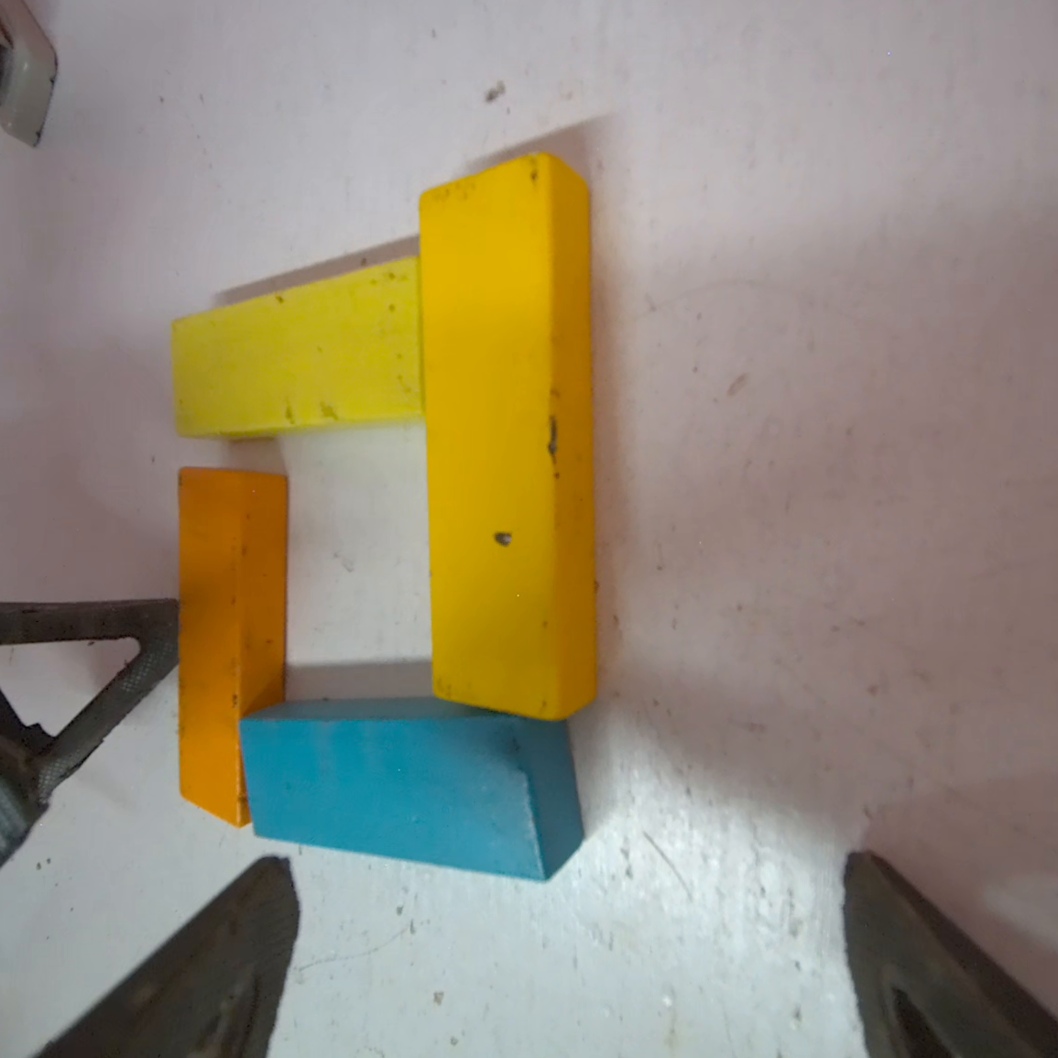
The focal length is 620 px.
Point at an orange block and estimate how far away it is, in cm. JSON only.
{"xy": [234, 504], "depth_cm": 15.5}
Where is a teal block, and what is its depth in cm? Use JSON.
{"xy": [417, 779], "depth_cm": 13.0}
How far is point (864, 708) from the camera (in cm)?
10.0
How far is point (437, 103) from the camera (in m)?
0.133
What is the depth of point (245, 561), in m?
0.159
